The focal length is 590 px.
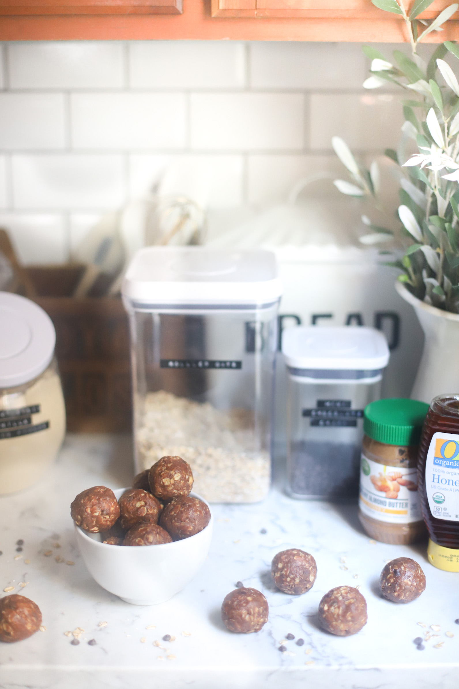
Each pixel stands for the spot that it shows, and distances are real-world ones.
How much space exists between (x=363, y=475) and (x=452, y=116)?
0.49 metres

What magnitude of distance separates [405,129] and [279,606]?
0.64 meters

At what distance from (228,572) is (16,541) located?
30cm

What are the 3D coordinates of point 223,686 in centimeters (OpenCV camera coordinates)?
(-1, 35, 60)

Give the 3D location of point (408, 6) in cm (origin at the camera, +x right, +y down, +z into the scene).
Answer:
(22, -42, 73)

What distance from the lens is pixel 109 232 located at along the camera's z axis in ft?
3.46

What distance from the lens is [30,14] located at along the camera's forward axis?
0.75 m

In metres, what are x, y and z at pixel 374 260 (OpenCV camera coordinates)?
(0.25, -0.15, 1.02)

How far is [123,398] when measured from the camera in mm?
1101

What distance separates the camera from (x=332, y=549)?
79 centimetres

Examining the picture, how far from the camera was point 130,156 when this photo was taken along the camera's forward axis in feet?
3.37

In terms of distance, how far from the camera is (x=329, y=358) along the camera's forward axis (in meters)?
0.83

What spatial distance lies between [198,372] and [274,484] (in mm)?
235

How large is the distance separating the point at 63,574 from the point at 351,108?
2.76 feet

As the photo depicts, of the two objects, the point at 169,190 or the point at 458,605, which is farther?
the point at 169,190

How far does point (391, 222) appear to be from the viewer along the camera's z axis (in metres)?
1.00

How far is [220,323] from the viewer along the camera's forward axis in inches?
35.2

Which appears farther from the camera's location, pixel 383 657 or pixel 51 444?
pixel 51 444

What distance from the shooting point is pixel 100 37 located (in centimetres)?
76

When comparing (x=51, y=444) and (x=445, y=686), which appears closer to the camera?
(x=445, y=686)

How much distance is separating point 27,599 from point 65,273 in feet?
1.95
